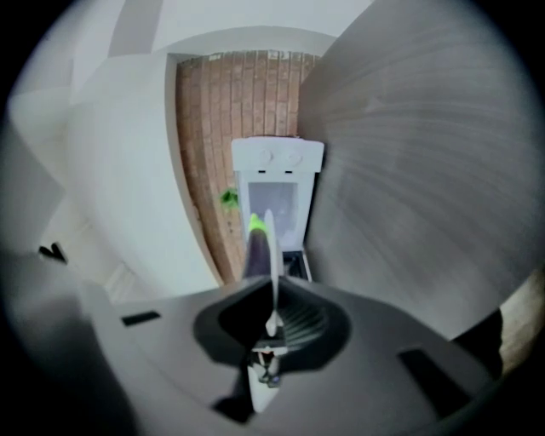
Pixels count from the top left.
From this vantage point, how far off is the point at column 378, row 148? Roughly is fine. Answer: 15 cm
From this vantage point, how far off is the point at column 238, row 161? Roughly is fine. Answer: 31 cm
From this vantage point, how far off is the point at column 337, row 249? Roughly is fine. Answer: 28 cm
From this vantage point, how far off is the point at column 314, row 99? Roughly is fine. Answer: 35 cm
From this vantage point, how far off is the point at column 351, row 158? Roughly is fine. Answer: 22 cm
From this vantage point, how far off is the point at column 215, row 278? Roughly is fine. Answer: 111 cm
